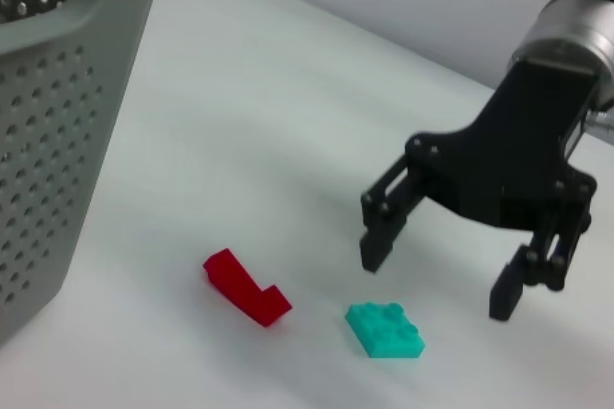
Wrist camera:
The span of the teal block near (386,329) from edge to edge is 0.035 meters.
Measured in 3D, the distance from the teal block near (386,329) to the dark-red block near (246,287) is 0.078 meters.
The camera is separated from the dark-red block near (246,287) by 0.421 meters.
